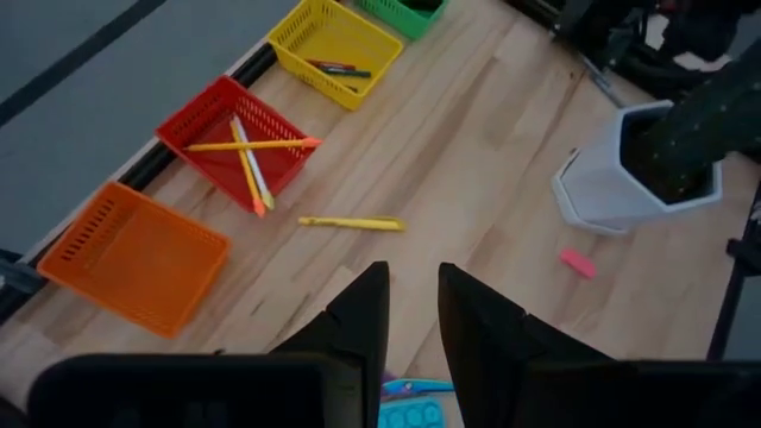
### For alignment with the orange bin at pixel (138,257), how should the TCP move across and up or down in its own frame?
0.293 metres to the left / 0.138 metres down

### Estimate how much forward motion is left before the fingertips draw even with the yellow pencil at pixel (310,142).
0.355 metres

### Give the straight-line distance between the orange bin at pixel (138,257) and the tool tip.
0.442 metres

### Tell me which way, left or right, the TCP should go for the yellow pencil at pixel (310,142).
Left

